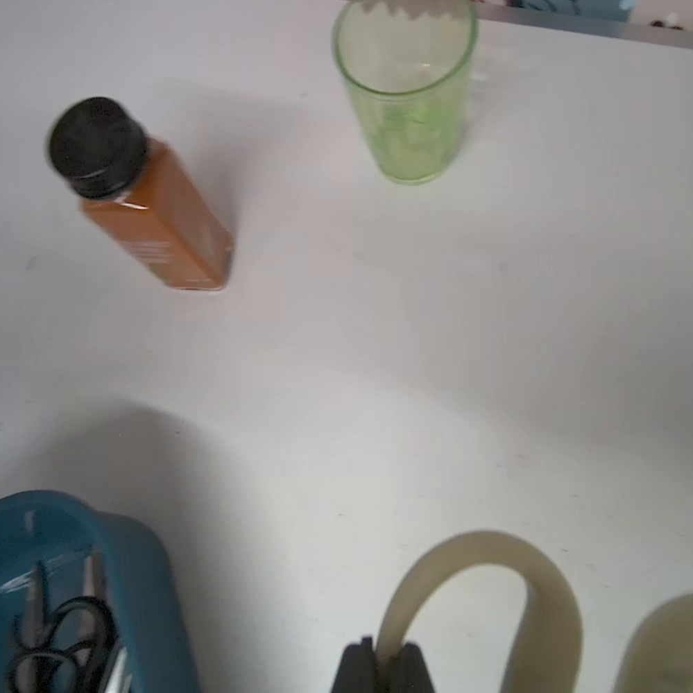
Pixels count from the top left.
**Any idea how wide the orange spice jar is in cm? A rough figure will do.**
Around 5 cm, I'd say.

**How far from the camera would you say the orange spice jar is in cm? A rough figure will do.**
That's 22 cm.

